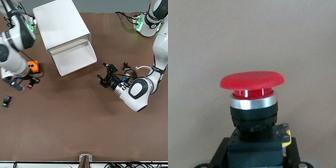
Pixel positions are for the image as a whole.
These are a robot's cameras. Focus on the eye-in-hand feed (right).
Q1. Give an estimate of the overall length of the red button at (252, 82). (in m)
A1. 0.038

